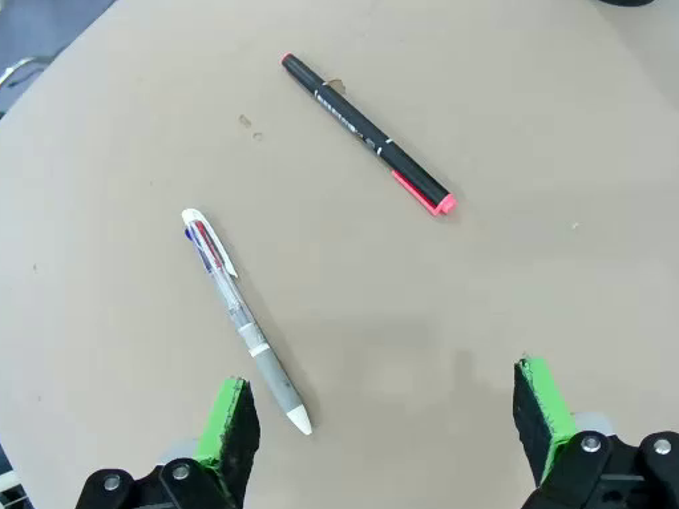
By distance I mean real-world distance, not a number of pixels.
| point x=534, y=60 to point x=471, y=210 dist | 97 mm |
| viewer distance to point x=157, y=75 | 294 mm |
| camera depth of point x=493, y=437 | 229 mm |
